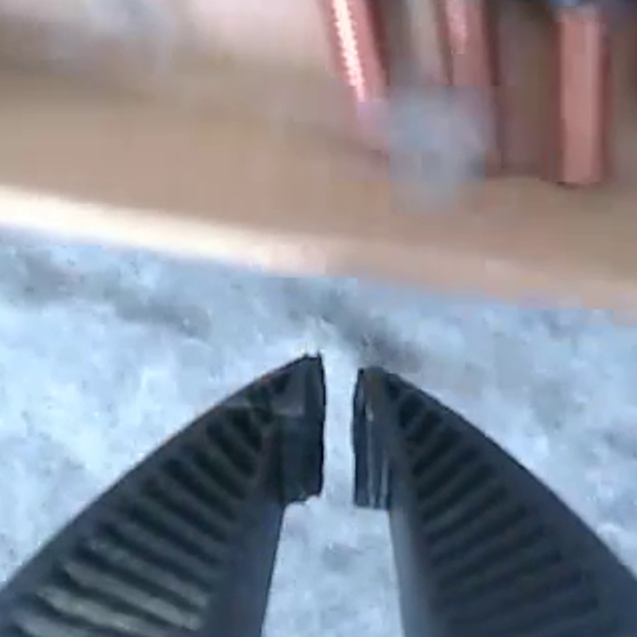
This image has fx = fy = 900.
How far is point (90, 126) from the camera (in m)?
0.144
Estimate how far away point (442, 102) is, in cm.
14.6
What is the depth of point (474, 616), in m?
0.085
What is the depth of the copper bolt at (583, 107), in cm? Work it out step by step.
Real size: about 2.8 cm
Opposite edges: (581, 9), (586, 184)
Size in pixels = sqrt((586 - 581)^2 + (184 - 9)^2) = 175 px
Depth = focal length * real size / size in pixels = 900 * 2.8 / 175 = 14.4 cm
